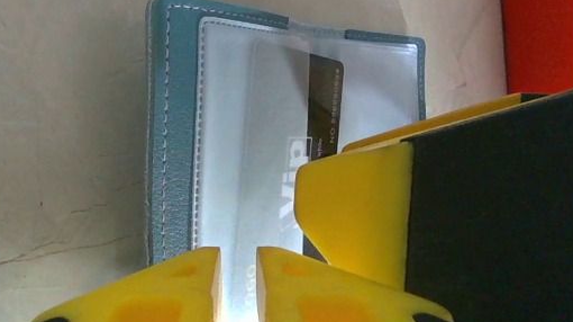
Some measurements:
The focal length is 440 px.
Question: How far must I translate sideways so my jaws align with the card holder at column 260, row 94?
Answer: Right by 0.6 cm.

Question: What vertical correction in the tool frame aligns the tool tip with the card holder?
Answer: Up by 1.9 cm.

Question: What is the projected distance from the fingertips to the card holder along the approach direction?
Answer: 4.7 cm.

